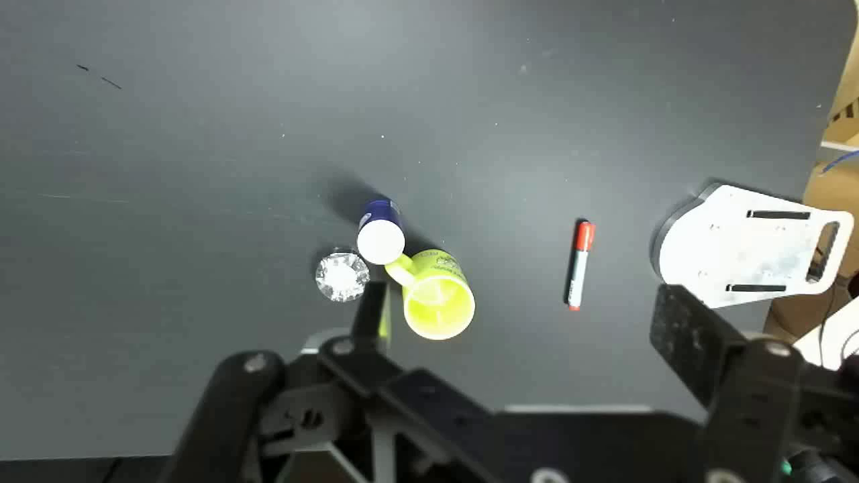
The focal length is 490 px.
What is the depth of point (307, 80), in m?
0.585
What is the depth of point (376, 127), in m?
0.612
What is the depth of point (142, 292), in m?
0.653
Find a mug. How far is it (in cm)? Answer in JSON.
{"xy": [427, 274], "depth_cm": 59.8}
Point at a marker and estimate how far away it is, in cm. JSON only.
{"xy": [586, 230], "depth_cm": 67.7}
